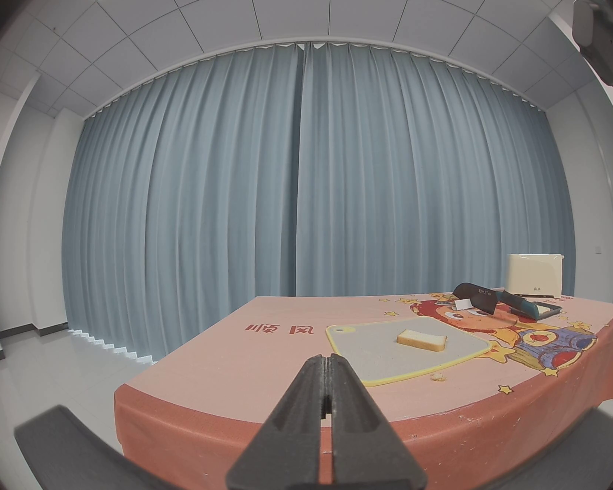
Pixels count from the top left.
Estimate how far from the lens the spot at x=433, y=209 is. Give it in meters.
Around 1.163m.
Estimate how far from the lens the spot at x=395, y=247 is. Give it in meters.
Around 1.156m.
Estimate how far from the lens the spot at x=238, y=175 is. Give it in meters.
Around 1.264m.
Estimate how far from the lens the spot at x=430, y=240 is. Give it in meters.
Around 1.151m.
